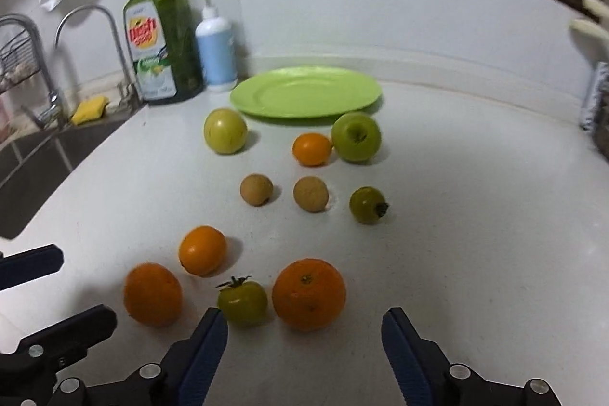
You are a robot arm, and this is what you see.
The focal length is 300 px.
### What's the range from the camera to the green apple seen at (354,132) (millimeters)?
approximately 266 mm

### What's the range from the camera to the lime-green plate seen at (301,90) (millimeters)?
approximately 432 mm

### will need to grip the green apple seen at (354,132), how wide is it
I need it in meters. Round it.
approximately 0.05 m

